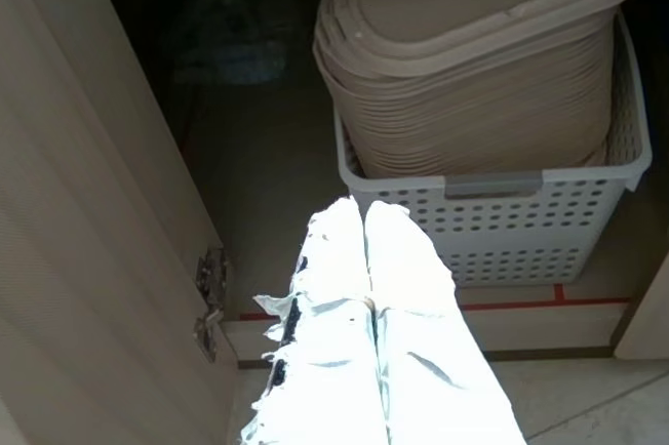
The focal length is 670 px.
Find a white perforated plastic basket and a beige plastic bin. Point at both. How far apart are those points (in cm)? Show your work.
White perforated plastic basket: pixel (513, 226), depth ≈ 62.3 cm
Beige plastic bin: pixel (463, 26), depth ≈ 47.8 cm
Offset across the image ≈ 15.9 cm
Depth offset = 62.3 - 47.8 = 14.5 cm
Distance = sqrt(offset across the image^2 + depth offset^2) = sqrt(15.9^2 + 14.5^2) = 21.5 cm
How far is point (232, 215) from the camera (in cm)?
84.1
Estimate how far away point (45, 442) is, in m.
0.383
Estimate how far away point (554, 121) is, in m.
0.564
